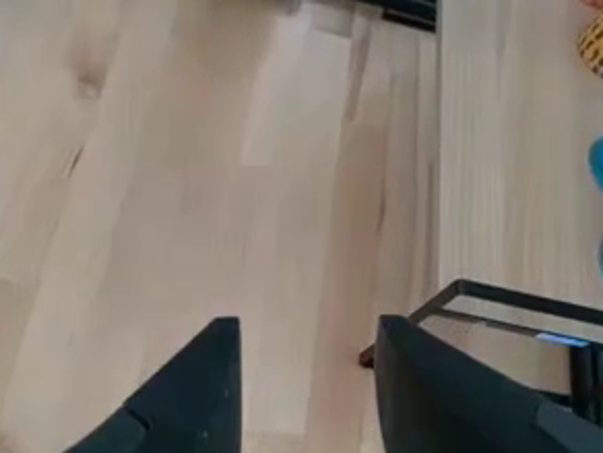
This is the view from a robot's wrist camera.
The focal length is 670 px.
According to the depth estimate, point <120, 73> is 0.635 metres from the camera.
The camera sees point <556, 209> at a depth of 0.515 metres.
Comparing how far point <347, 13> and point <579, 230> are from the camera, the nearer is point <579, 230>.
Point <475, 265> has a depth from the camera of 0.472 metres.
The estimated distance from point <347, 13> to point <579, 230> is 0.373 metres.
